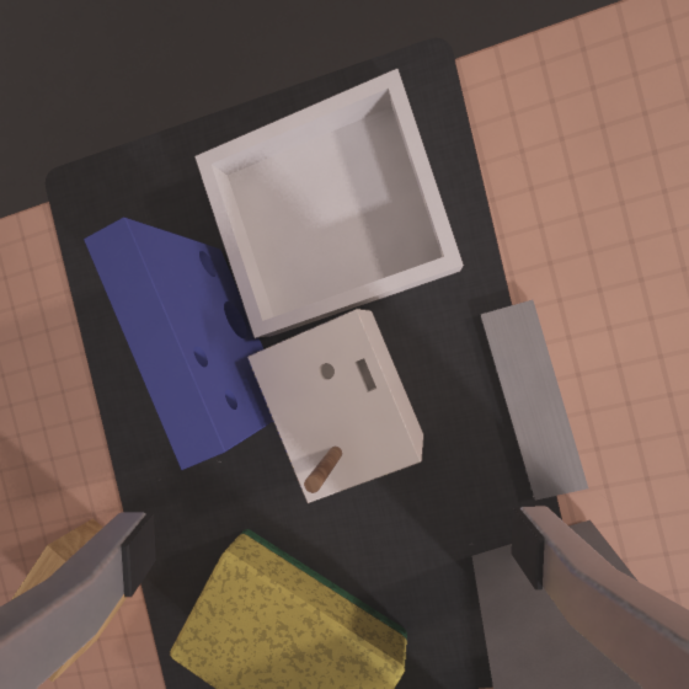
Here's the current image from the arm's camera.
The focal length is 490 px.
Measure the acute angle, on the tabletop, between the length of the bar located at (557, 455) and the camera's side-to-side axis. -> 73°.
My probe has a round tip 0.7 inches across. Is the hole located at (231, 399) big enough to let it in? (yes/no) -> No.
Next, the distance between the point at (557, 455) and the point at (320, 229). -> 7.0 inches.
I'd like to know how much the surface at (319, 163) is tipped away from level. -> 0°.
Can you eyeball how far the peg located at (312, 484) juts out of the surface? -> 1.8 inches.
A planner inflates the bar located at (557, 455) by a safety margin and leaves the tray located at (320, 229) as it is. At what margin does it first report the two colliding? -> 1.0 inches.
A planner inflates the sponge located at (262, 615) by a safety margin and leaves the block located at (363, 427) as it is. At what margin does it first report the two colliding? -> 2.3 inches.
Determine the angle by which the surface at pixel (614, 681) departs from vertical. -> 0°.
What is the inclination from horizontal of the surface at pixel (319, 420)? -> 0°.
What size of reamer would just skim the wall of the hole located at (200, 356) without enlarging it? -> 0.4 inches.
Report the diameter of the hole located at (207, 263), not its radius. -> 0.6 inches.
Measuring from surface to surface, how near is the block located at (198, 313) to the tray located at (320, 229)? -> 0.3 inches.
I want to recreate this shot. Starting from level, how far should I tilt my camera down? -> 79°.
